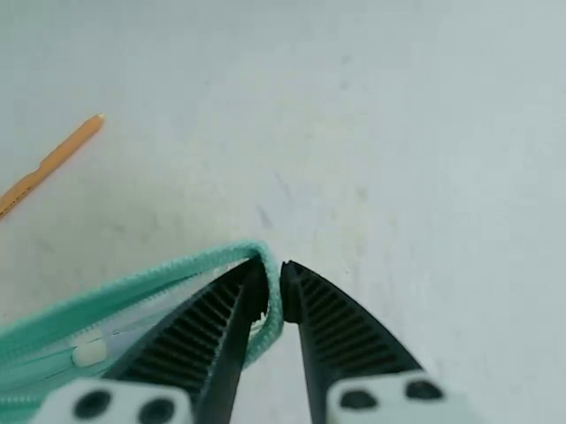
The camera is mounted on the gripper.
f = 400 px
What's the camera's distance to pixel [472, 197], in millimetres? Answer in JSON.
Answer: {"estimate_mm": 315}
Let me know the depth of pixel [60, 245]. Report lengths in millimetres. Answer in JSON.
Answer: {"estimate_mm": 308}
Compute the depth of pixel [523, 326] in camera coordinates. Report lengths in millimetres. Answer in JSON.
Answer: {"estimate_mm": 300}
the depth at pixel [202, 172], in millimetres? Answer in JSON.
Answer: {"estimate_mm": 317}
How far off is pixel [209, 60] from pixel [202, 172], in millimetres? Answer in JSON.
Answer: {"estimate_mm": 96}
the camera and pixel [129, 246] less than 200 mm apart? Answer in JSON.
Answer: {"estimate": false}
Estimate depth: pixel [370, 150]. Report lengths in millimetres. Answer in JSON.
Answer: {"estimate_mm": 320}
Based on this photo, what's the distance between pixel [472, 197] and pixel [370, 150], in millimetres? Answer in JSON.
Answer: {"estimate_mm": 88}
